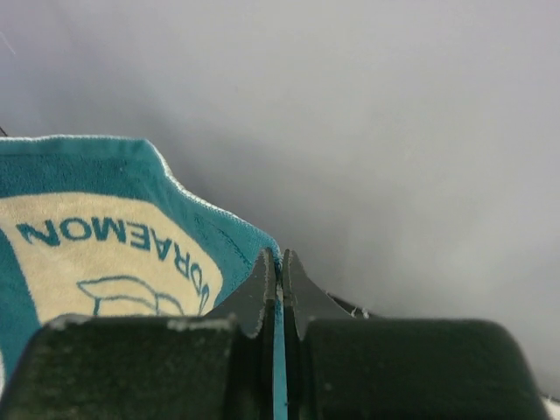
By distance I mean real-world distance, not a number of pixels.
The point at x=24, y=116 lies at a distance from the point at x=434, y=29 of about 643 millimeters.
The camera depth at the point at x=453, y=304 is 388 millimeters.
The actual distance between the point at x=453, y=304 and the point at x=486, y=298 is close to 41 millimeters.
Between the point at x=434, y=29 and the point at x=19, y=317, the one closer to the camera is the point at x=434, y=29.
A straight line from the point at x=56, y=132 to the point at x=342, y=227 would be 491 millimeters long.
Seen from the camera, the point at x=342, y=227 lies at a depth of 381 millimeters.
The point at x=486, y=298 has a depth from the camera of 354 millimeters.
The camera depth at the point at x=56, y=132 is 553 millimeters.
